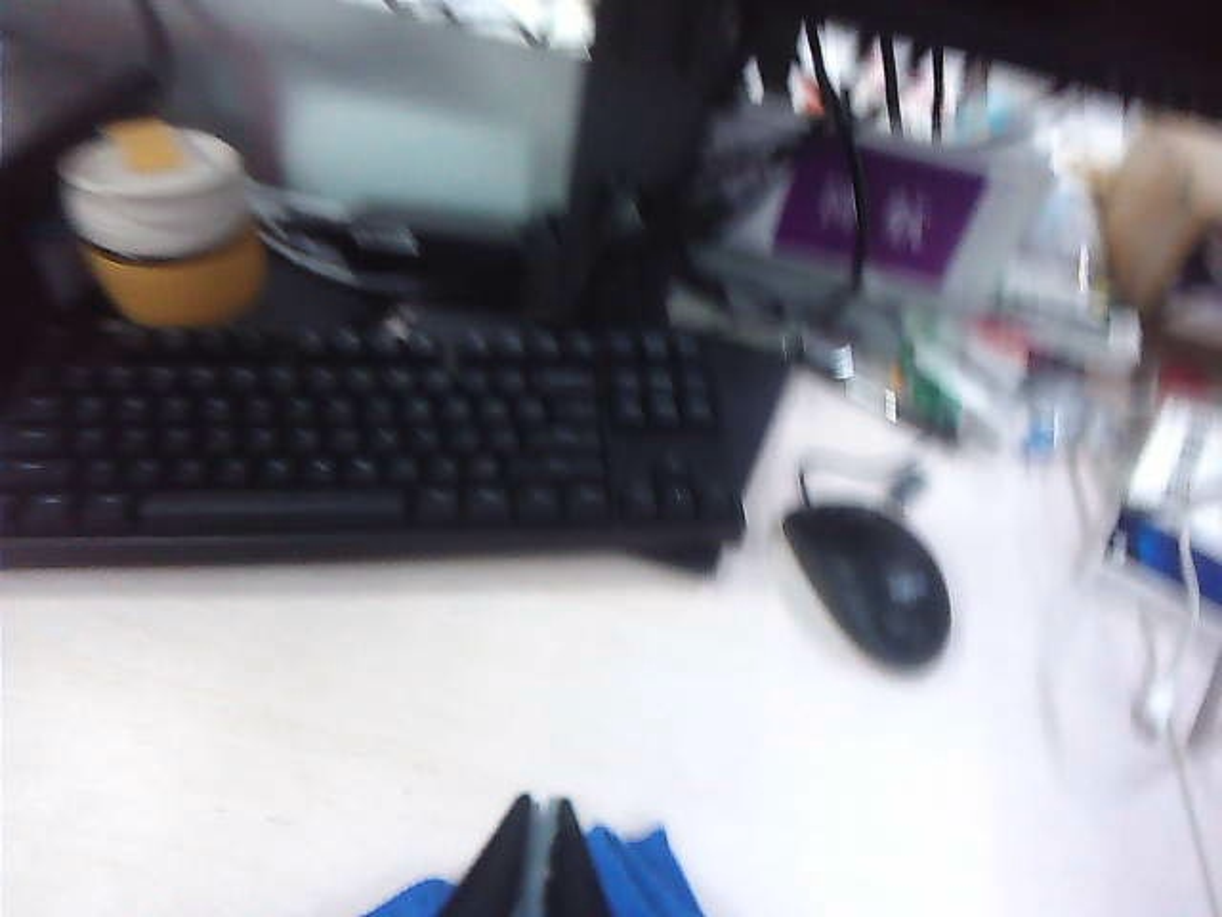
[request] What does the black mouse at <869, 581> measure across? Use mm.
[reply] approx. 59 mm
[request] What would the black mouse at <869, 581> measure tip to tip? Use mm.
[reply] approx. 91 mm
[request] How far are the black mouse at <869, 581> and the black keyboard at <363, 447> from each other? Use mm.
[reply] approx. 259 mm
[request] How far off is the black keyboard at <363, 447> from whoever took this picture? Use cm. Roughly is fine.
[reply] approx. 43 cm
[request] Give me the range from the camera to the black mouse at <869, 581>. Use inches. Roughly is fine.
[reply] approx. 17 in
